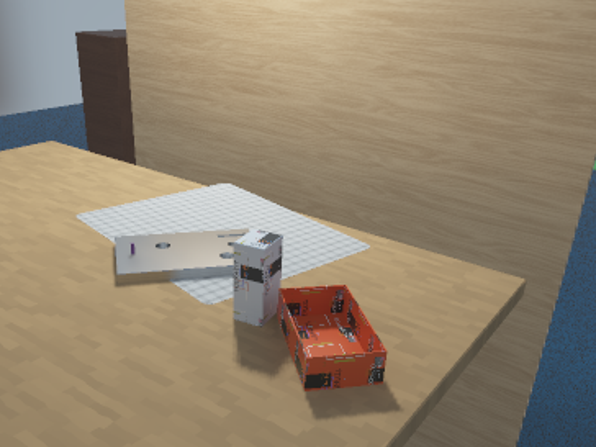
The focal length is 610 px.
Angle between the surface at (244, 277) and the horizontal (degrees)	90
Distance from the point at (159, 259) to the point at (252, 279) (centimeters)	19.9
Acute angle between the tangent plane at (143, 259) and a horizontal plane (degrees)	1
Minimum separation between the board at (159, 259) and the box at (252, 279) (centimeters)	8.2
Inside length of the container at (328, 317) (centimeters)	14.3
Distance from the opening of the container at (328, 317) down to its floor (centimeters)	3.9
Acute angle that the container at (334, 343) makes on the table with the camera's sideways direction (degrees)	78
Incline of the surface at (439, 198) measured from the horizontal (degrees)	90
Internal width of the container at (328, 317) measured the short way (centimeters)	8.0
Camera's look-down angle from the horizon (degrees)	22
